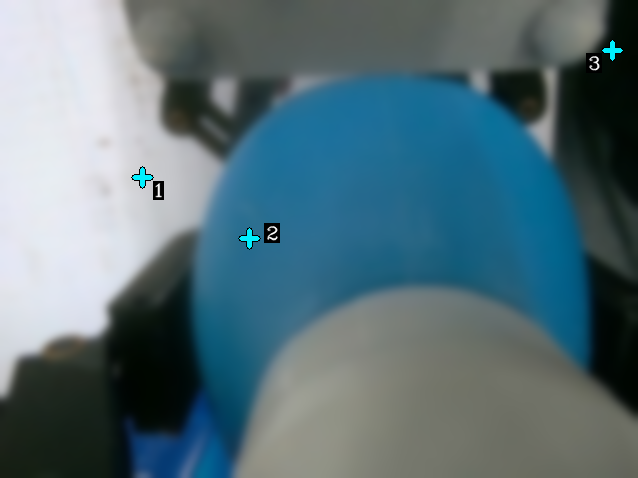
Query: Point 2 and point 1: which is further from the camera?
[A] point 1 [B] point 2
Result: A
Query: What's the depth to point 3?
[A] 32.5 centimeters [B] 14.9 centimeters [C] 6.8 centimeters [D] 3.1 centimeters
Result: A
